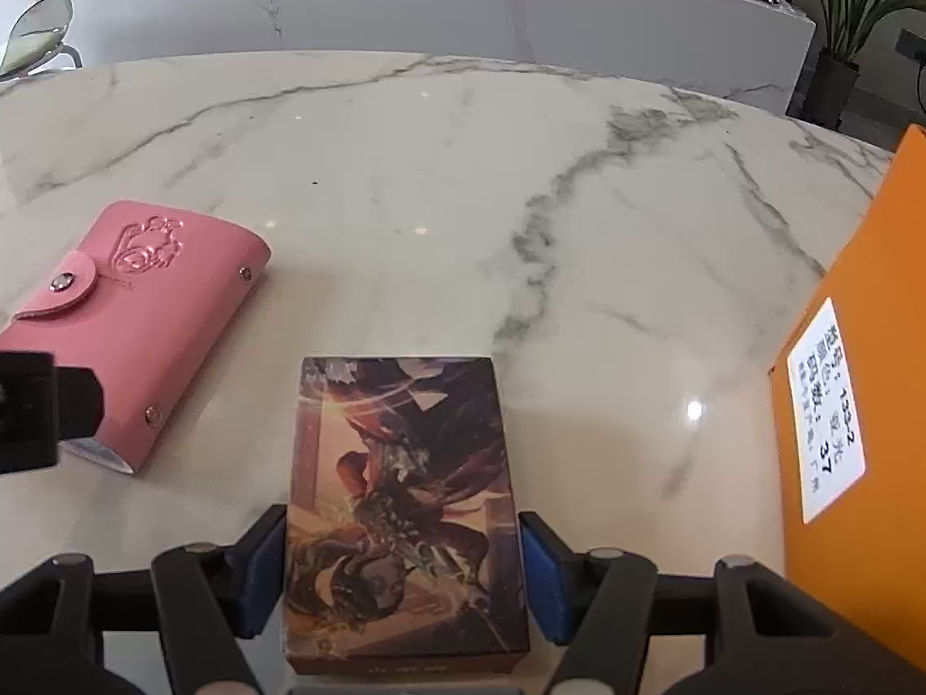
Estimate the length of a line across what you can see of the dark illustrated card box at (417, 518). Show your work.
True size ≈ 5.0 cm
Opposite edges: (289, 518), (517, 518)
Size in pixels = 517 − 289 = 228 px
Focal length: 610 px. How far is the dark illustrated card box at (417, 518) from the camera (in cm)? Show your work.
Depth = focal length × true size ÷ size in pixels = 610 × 5.0 ÷ 228 = 13.4 cm
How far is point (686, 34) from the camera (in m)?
1.13
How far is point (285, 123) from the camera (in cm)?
30.2
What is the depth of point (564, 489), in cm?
17.4
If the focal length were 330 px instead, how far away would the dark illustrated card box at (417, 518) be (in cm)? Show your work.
Depth = focal length × true size ÷ size in pixels = 330 × 5.0 ÷ 228 = 7.2 cm
